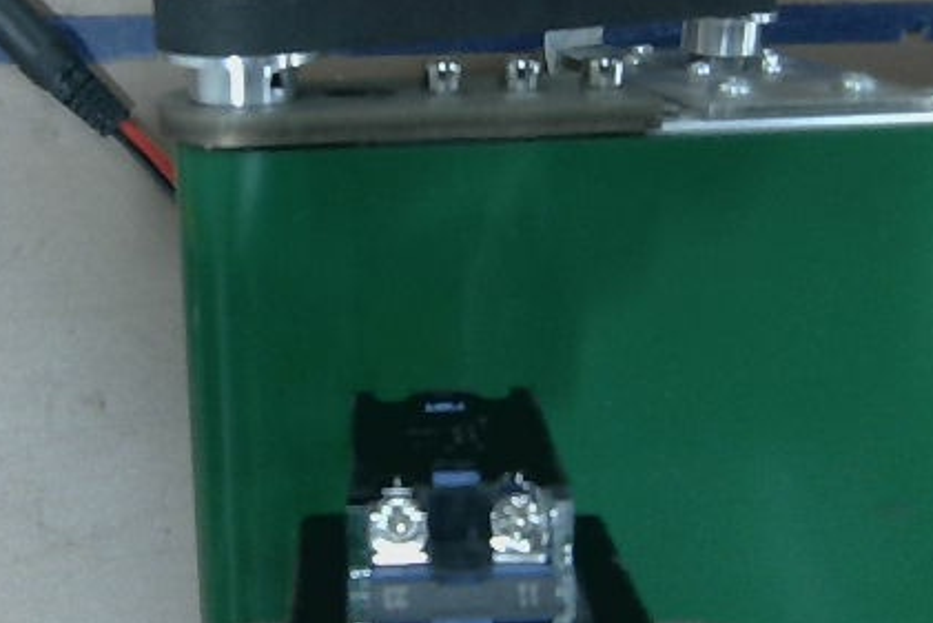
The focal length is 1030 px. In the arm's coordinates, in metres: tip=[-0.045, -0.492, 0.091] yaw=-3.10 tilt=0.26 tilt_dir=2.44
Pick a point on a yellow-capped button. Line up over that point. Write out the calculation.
Yellow-capped button: pixel (450, 526)
Going straight down, the gripper lands at: (449, 578)
Offset right in the image ~ -0.005 m
Offset up in the image ~ 0.023 m
Image right, in the arm's axes = (cos(yaw), sin(yaw)) = (cos(-3.10), sin(-3.10)) = (-0.999, -0.042)
Image up, in the arm's axes = (-sin(yaw), cos(yaw)) = (0.042, -0.999)
Move = offset right * image right + offset up * image up = -0.005 * (-0.999, -0.042) + 0.023 * (0.042, -0.999) = (0.006, -0.023) m
New position = tip + move = (-0.045, -0.492) + (0.006, -0.023) = (-0.039, -0.515) m
Distance to move = sqrt(0.006**2 + (-0.023)**2) = 0.024 m
Lined up to begin with (within 0.02 m)? 0.024 >= 0.02, so no
